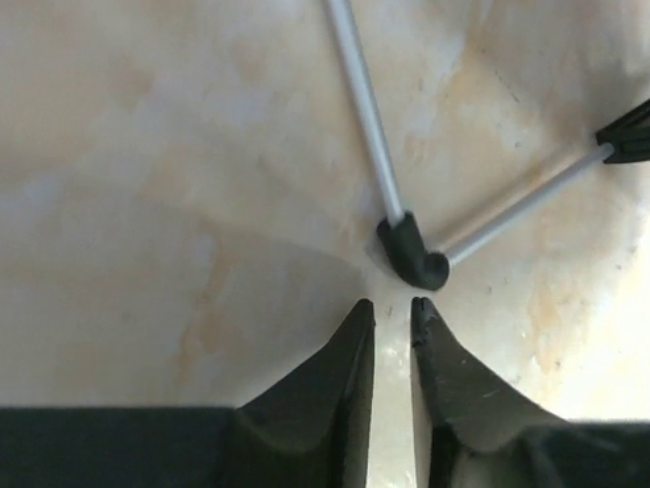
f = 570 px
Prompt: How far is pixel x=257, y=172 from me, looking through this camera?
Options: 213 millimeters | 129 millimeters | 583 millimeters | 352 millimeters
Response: 129 millimeters

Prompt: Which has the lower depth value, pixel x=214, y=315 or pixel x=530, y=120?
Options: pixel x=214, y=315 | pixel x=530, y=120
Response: pixel x=214, y=315

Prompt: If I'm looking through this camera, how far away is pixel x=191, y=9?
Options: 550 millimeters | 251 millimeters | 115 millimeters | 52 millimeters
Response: 115 millimeters

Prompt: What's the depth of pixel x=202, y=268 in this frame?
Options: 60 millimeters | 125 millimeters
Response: 125 millimeters

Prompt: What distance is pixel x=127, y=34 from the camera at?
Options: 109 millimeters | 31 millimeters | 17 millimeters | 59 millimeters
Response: 109 millimeters

